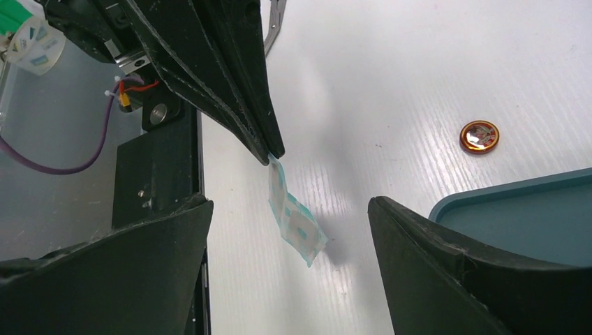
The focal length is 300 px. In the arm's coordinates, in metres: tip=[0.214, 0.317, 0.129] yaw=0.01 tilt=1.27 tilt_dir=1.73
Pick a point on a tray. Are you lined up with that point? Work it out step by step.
Tray: at (527, 216)
Spot straight below the gripper: (352, 234)
Offset right in the image ~ 0.122 m
Offset up in the image ~ 0.005 m
Image right, in the arm's axes = (cos(yaw), sin(yaw)) = (cos(0.01), sin(0.01)) = (1.000, 0.010)
Image up, in the arm's axes = (-sin(yaw), cos(yaw)) = (-0.010, 1.000)
Move = offset right * image right + offset up * image up = 0.122 * (1.000, 0.010) + 0.005 * (-0.010, 1.000) = (0.122, 0.006) m
Goal = tip + move = (0.214, 0.317) + (0.122, 0.006) = (0.336, 0.323) m
Distance to move = sqrt(0.122**2 + 0.006**2) = 0.122 m
Lined up (within 0.02 m)? 0.122 >= 0.02, so no
